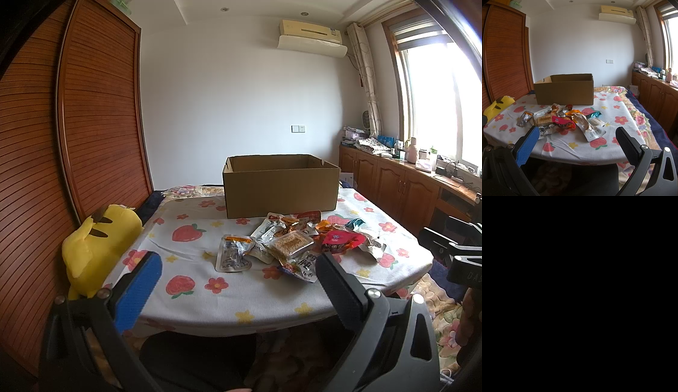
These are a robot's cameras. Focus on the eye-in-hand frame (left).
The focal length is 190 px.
**Question:** Which is the more faraway one, the flowered cloth near (193, 271) or the yellow plush toy near (99, 244)?
**Answer:** yellow plush toy

**Question:** I want to know how far the silver packet near (233, 257) is from the open cardboard box near (280, 188). [cm]
**Answer:** 21.5

**Question:** How far away does the silver packet near (233, 257) sit from the point where this was shot in cm?
**Answer:** 31.5

**Question:** Now determine: the open cardboard box near (280, 188) or the surface at (167, 62), which is farther from the camera?
**Answer:** surface at (167, 62)

**Question:** does the surface at (153, 228) exceed 100 centimetres in distance from the camera
True or false?
**Answer:** False

**Question:** Checking: how far is the surface at (169, 141) from my camera right now in cm?
**Answer:** 207.8

